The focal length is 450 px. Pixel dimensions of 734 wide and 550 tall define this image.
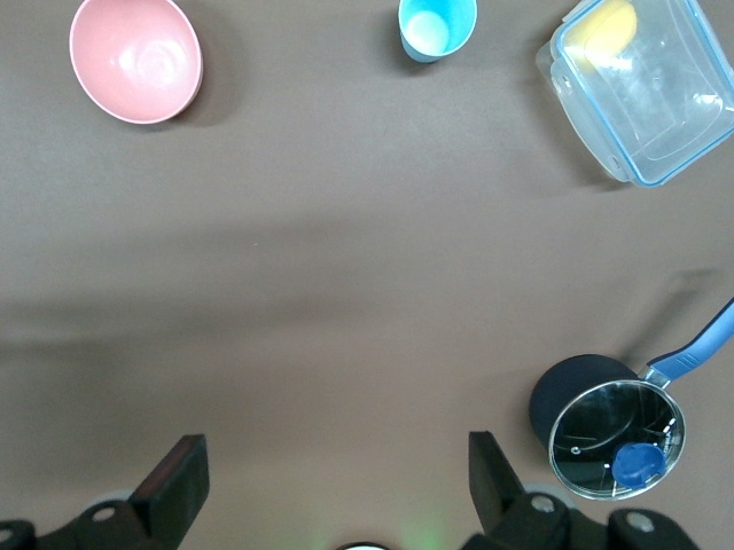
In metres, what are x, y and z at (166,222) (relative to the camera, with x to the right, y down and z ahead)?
(-0.256, -0.068, 0.557)

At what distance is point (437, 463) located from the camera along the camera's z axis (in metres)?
0.65

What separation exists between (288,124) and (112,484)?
22.67 inches

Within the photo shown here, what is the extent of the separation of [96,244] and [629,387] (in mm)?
706

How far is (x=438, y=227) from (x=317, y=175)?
0.542 ft

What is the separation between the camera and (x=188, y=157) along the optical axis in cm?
53.8

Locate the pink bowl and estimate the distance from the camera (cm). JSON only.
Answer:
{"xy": [134, 57], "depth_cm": 49.8}

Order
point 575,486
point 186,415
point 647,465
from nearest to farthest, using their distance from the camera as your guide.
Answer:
point 647,465, point 575,486, point 186,415

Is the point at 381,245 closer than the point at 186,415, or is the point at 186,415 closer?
the point at 381,245

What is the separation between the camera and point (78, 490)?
2.128 feet

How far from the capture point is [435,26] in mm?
509

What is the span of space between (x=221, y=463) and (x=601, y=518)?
584 millimetres

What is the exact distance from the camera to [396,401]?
623 mm

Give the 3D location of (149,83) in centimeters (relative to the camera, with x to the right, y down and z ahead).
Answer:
(-25.3, -22.3, 50.6)

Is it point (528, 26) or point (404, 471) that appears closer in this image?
point (528, 26)

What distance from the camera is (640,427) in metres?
0.59

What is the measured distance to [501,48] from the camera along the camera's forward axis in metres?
0.52

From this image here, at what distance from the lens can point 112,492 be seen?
0.65m
